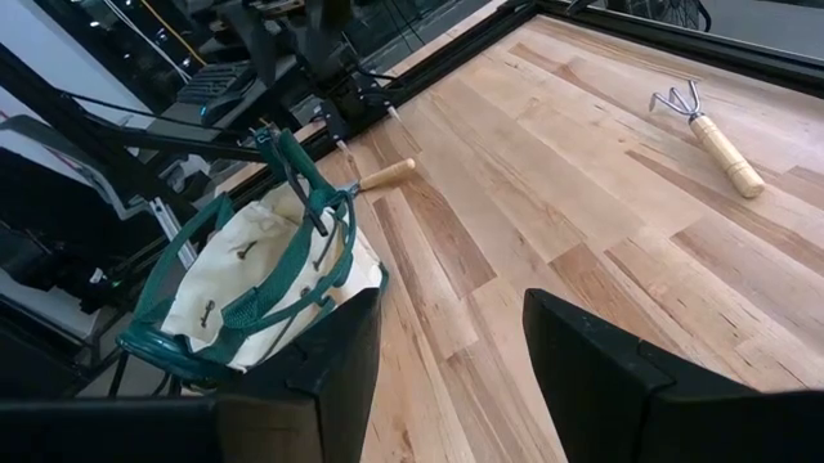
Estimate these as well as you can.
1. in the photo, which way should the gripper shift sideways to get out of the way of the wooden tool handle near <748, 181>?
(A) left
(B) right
(A) left
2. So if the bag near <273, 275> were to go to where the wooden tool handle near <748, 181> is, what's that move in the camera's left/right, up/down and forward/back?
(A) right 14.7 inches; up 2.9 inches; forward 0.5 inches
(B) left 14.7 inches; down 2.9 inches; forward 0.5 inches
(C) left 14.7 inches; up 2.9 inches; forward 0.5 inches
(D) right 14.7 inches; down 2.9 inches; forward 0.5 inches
(A) right 14.7 inches; up 2.9 inches; forward 0.5 inches
